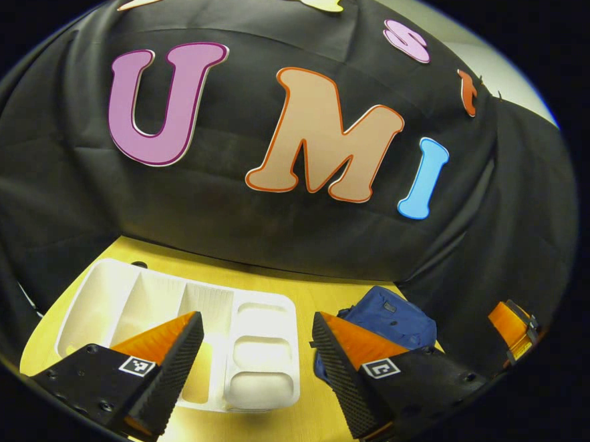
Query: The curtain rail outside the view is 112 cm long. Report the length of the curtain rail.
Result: The curtain rail is 112 cm long.
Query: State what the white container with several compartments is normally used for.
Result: It is normally used to hold and sort small items or portions of food in separate sections.
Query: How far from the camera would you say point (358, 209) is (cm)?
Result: 54.2
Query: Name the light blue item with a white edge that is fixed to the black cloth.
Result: It is a cut-out letter I.
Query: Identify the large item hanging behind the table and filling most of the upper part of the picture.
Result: It is a black cloth used as a backdrop.
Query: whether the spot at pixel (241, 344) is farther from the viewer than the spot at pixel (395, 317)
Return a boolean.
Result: False
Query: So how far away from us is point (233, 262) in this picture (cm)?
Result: 66.2
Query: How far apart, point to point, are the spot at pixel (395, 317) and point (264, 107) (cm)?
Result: 65.6
